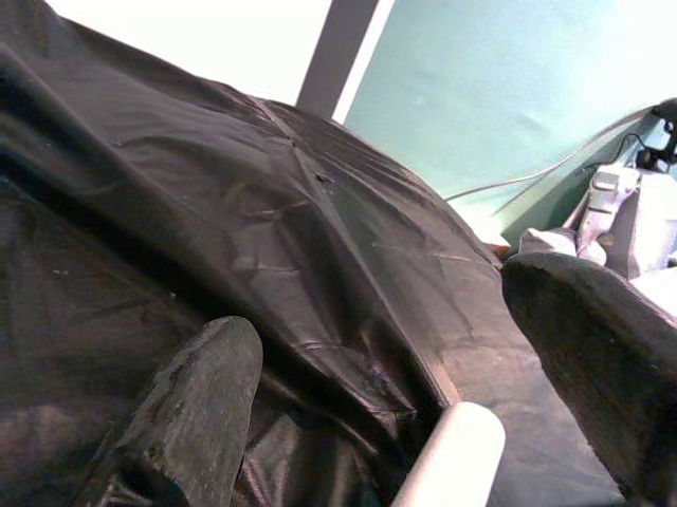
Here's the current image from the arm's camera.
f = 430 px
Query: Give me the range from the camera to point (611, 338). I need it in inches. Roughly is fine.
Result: I'd say 3 in.
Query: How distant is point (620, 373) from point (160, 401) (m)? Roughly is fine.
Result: It comes to 0.07 m.
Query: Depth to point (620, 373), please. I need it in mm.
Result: About 67 mm.
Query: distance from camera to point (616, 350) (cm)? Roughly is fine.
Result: I'd say 7 cm.
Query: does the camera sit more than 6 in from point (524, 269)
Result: Nope.
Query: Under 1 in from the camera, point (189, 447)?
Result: Nope.
